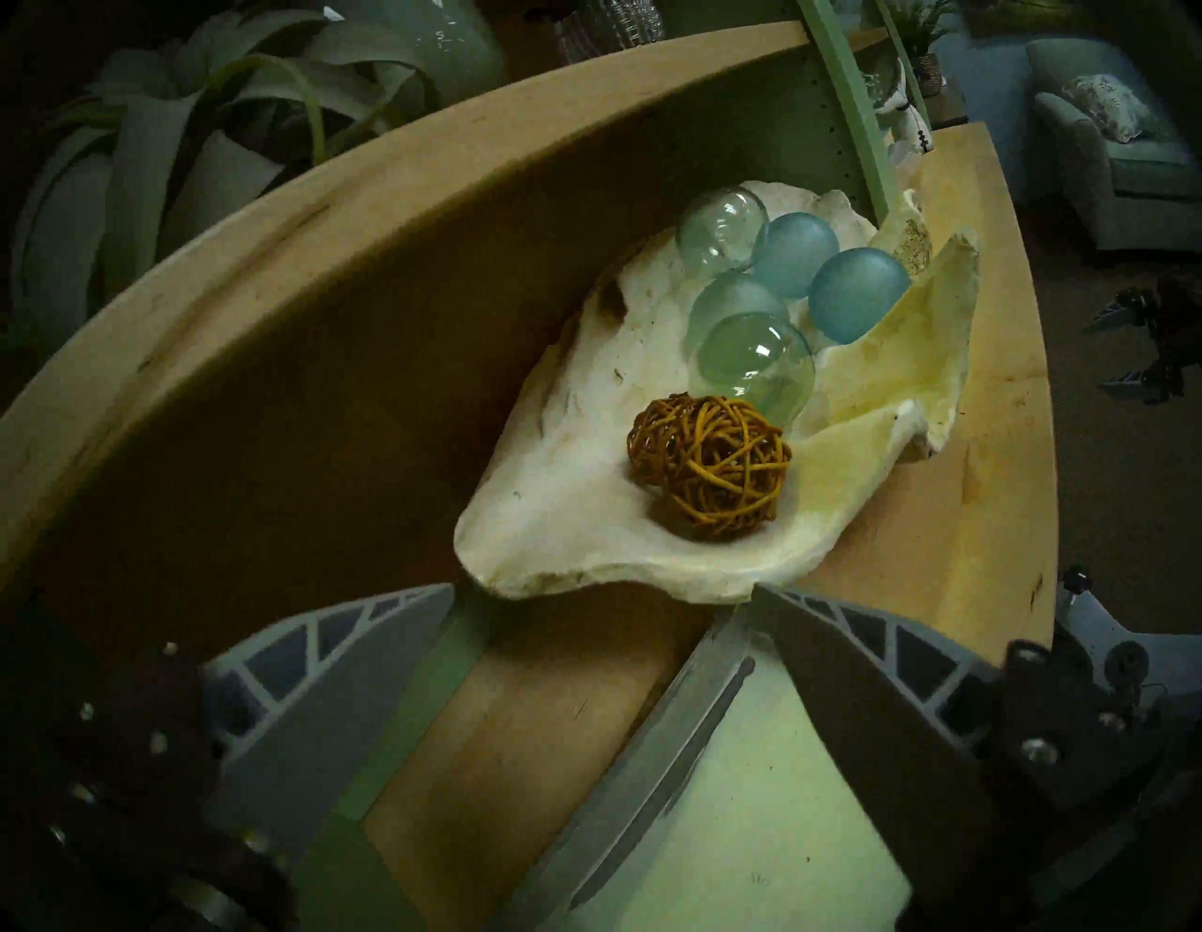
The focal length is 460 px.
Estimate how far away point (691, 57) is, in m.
0.26
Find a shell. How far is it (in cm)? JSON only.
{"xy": [557, 519], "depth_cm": 31.2}
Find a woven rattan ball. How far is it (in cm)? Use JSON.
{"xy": [711, 451], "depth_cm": 24.9}
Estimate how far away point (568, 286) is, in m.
0.54
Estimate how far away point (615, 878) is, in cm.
24.3
